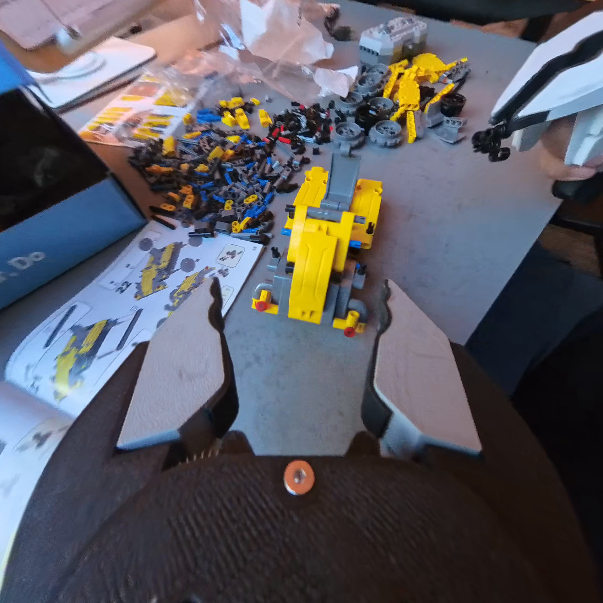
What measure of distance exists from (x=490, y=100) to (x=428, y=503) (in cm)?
47.7

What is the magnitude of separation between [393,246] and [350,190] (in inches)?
2.50

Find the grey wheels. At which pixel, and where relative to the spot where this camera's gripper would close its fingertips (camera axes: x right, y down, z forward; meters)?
(386, 133), offset (0.098, -0.179, 0.140)

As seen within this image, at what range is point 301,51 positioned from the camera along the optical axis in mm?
377

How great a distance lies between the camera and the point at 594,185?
0.656 feet

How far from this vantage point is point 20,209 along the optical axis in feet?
0.837

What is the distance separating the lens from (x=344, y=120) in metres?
0.317

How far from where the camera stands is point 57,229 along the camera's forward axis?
0.205 meters

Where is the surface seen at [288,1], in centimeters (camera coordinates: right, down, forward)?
(-1.7, -38.9, 32.9)

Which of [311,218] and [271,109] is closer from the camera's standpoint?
[311,218]

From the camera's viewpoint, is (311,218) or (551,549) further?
(311,218)

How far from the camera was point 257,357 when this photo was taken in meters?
0.190

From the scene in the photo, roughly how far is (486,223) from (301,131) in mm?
232

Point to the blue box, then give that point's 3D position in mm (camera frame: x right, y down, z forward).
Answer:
(65, 228), at (-196, -60, 210)

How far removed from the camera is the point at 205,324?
95 mm

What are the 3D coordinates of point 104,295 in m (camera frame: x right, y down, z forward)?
(-0.167, -0.005, 0.214)

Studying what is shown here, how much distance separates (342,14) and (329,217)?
60.3 centimetres

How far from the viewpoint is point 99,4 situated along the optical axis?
13.09 inches
